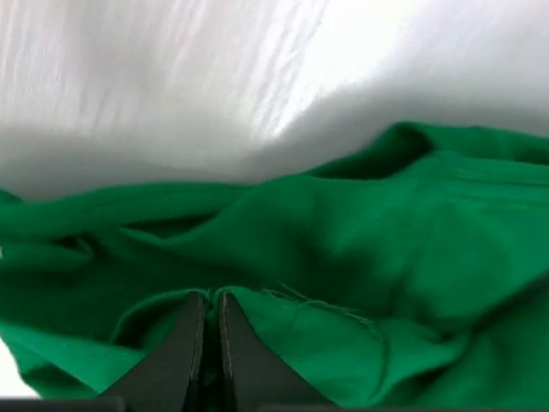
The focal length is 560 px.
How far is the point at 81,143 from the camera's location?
17.6 cm

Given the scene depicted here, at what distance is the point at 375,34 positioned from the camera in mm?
174

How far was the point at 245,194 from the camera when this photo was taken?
0.571 feet

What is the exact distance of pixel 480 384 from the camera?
19.7 centimetres

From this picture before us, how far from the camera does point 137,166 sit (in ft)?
0.606

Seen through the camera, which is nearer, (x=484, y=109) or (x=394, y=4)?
(x=394, y=4)

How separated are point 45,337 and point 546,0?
18.1 centimetres

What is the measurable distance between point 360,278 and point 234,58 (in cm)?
8.1

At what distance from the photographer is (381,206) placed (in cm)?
17.4

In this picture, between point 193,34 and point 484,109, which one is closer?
point 193,34

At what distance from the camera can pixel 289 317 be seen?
16.3cm

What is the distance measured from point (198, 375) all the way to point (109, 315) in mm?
85

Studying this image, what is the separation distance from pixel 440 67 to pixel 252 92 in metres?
0.060

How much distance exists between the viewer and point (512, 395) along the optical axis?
199 millimetres

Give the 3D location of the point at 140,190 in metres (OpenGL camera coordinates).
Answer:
(-0.042, 0.005, -0.172)

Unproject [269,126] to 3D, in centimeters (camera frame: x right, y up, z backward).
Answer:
(-0.2, 2.6, -18.5)

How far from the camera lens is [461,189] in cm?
17.4

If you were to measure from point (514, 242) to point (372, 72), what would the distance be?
2.83 inches

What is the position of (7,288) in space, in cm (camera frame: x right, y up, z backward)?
(-8.3, -2.5, -16.4)

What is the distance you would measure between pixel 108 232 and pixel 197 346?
79 mm
